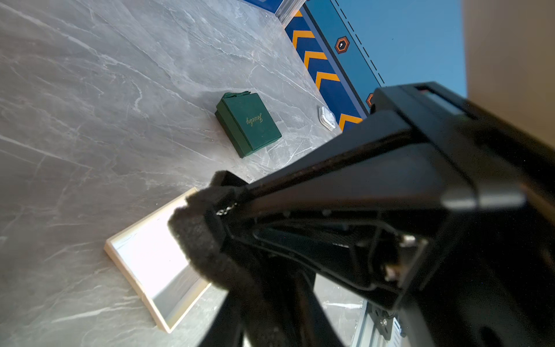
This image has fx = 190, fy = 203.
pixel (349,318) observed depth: 34 cm
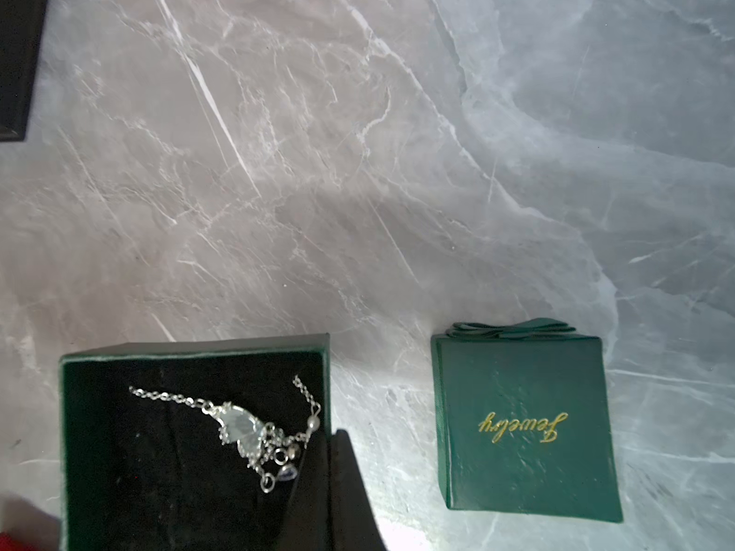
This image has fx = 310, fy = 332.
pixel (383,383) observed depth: 21 cm
